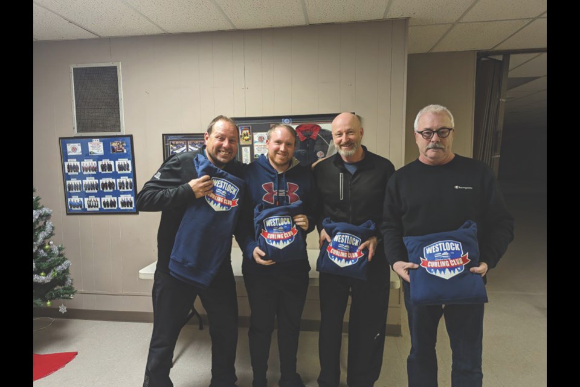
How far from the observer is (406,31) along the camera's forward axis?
2.55 m

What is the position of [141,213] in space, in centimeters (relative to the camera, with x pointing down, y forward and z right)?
(20, 305, -154)

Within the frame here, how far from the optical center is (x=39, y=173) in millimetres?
3096

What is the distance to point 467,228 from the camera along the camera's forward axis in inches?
59.2

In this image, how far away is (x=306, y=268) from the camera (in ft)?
6.26

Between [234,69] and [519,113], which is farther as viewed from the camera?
[519,113]

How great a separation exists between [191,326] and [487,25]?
13.2 feet

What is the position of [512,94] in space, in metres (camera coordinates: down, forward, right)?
(-1.82, 5.44, 4.10)

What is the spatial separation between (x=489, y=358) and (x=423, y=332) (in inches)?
51.4

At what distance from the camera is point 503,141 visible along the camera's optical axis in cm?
1648

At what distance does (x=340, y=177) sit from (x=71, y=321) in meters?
3.23

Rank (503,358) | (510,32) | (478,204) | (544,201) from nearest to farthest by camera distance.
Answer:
(478,204), (503,358), (510,32), (544,201)

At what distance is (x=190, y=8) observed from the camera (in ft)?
7.73

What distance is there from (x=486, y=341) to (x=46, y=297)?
3966 mm

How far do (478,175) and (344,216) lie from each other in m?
0.75

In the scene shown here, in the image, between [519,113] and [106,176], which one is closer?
[106,176]

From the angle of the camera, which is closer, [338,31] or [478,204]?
[478,204]

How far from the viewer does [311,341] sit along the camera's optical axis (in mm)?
2703

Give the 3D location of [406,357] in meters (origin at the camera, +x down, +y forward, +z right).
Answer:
(1.35, 2.45, 0.96)

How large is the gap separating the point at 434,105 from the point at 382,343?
1473 mm

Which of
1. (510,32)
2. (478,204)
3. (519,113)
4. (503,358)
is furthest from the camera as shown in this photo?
(519,113)

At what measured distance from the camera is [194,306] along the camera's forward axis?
3.04 m

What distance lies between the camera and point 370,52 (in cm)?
262
